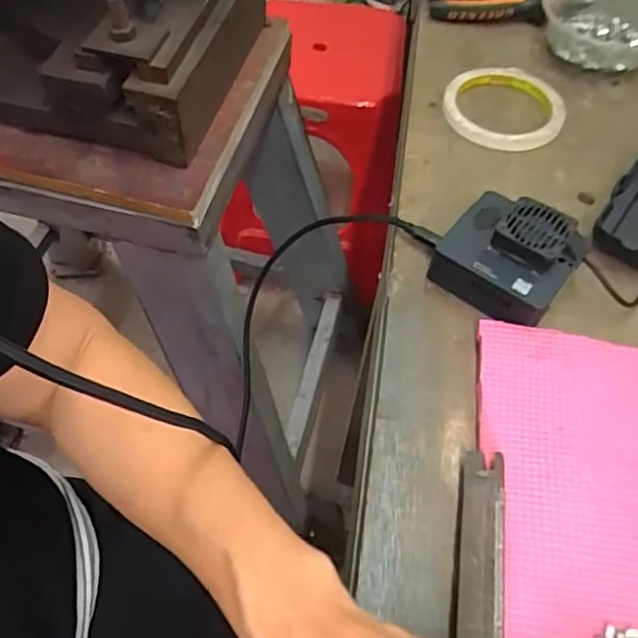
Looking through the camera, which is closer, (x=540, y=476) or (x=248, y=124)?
(x=540, y=476)

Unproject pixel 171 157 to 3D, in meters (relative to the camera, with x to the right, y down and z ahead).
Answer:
(-0.129, -0.141, 0.512)

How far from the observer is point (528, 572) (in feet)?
1.06

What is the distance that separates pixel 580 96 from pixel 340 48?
538mm

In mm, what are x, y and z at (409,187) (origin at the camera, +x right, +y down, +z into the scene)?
(68, -102, 471)

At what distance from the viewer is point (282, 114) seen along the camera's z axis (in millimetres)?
695

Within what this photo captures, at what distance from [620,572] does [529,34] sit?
0.47m

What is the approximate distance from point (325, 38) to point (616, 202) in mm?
667

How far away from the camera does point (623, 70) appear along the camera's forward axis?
53.7 cm

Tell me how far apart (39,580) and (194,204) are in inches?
11.57

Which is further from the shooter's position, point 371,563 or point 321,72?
point 321,72

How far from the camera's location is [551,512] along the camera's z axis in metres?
0.34

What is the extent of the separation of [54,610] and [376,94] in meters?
0.89

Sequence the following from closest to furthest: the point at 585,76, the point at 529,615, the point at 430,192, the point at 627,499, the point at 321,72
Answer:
the point at 529,615 < the point at 627,499 < the point at 430,192 < the point at 585,76 < the point at 321,72

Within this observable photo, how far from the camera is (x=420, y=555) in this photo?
33.5 centimetres

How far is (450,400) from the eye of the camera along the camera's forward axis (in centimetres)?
37.8

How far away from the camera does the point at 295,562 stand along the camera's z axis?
0.28 m

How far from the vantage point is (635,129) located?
0.52 metres

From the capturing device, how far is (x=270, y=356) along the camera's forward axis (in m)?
1.07

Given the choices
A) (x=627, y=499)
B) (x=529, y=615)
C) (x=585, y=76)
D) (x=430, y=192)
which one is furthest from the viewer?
(x=585, y=76)

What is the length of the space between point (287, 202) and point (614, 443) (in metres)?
0.56

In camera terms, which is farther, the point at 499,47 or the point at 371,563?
the point at 499,47

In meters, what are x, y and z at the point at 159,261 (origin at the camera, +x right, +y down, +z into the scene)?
(-0.155, -0.056, 0.571)
